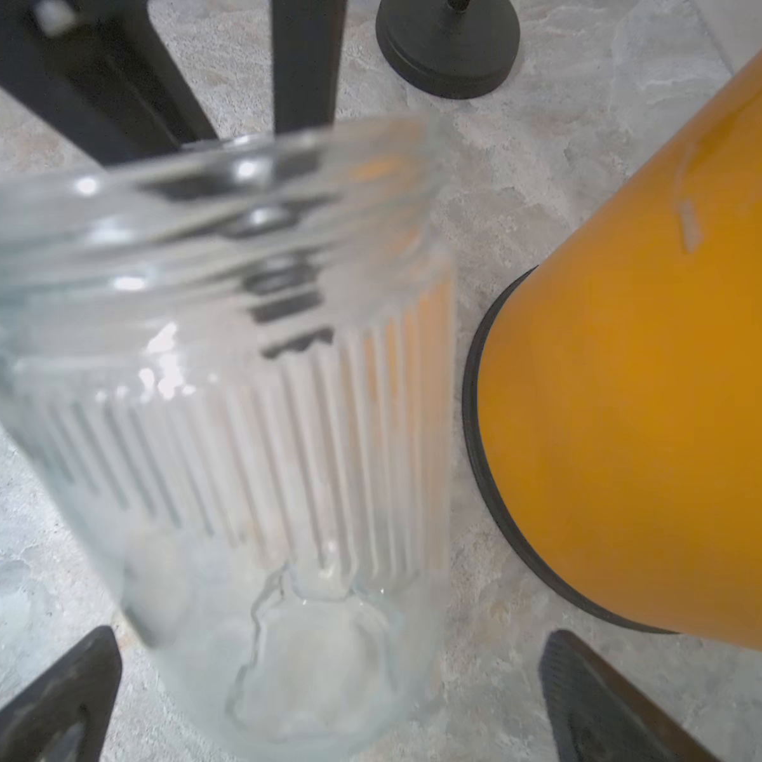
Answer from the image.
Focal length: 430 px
sideways offset the orange bin at (x=728, y=396) vs gripper
Answer: 11.7 cm to the right
What vertical offset, in the gripper frame, lies between the orange bin at (x=728, y=396) and the gripper's approach axis?
Answer: 3.2 cm up
How much does the wrist need to advance for the fingertips to be even with the orange bin at (x=728, y=396)?
Answer: 5.3 cm
